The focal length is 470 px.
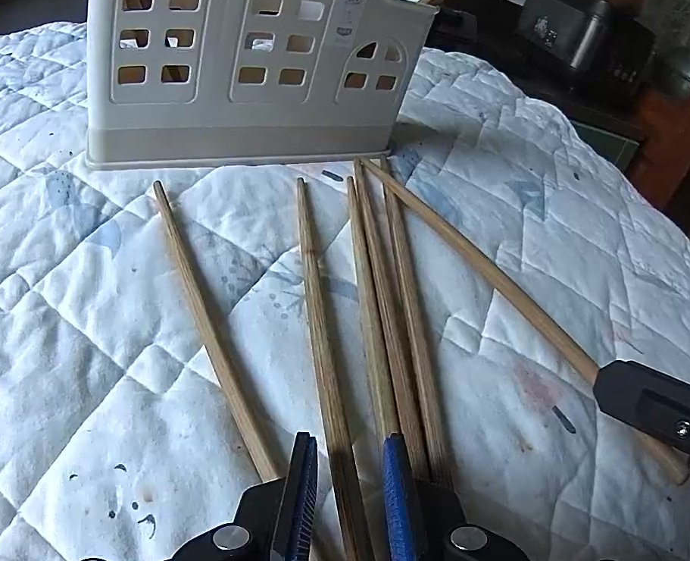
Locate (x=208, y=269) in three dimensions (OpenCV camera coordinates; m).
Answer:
(-0.056, -0.005, 0.188)

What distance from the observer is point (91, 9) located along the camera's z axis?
0.170 metres

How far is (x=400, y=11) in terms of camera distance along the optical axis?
0.230 m

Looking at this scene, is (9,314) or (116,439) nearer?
(116,439)

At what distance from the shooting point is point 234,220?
215mm

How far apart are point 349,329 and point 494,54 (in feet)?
3.033

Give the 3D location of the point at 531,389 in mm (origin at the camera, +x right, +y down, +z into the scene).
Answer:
(79, 45, 182)

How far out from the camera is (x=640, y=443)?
174 mm

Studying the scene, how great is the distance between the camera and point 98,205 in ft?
0.665

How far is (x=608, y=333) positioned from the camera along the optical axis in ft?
0.749

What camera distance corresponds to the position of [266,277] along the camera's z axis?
19.3cm

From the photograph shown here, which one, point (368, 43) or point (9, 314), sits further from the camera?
point (368, 43)

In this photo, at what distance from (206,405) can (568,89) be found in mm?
1030

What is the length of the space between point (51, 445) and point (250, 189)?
0.520 ft

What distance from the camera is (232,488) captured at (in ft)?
0.405

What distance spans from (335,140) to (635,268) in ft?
0.754

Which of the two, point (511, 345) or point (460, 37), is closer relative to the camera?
point (511, 345)
